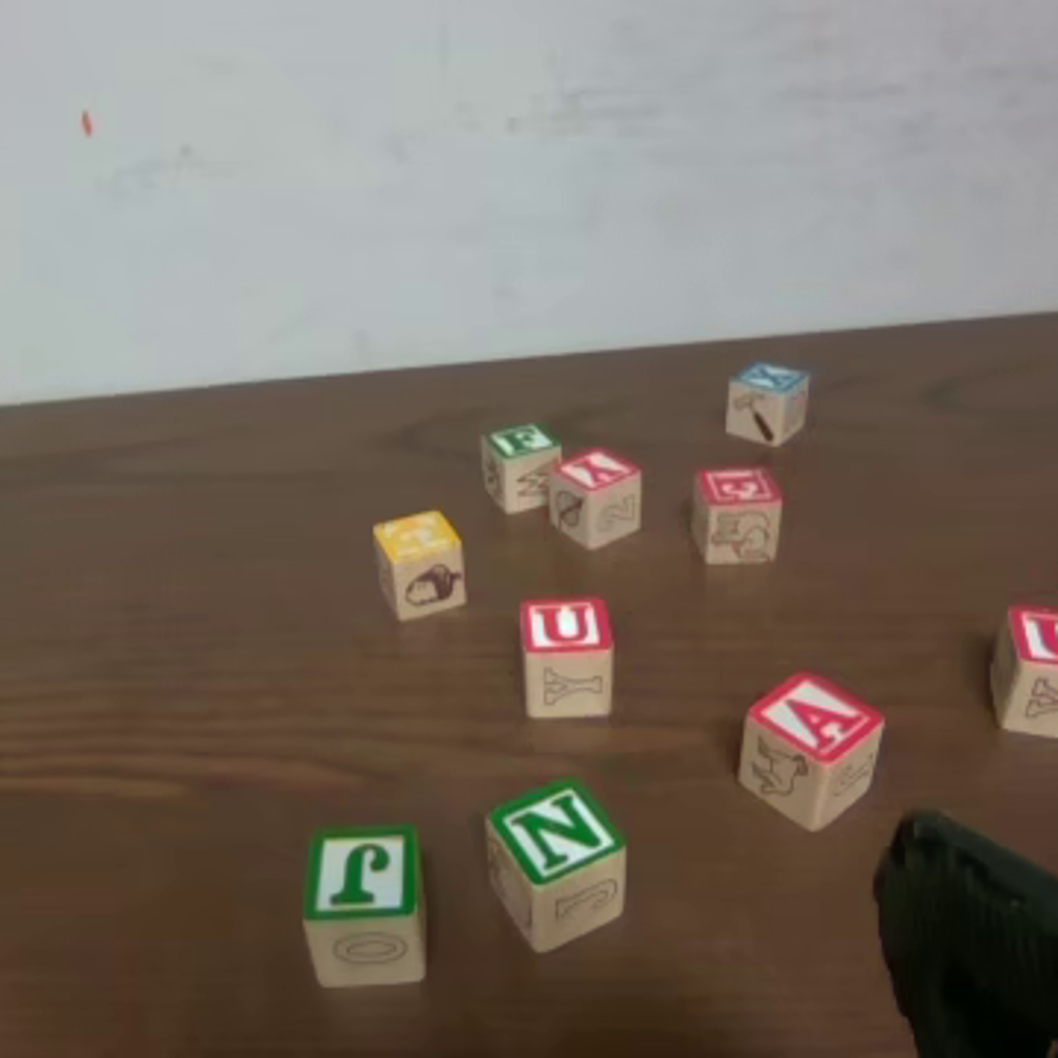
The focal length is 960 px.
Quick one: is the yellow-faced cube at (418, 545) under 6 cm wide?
Yes
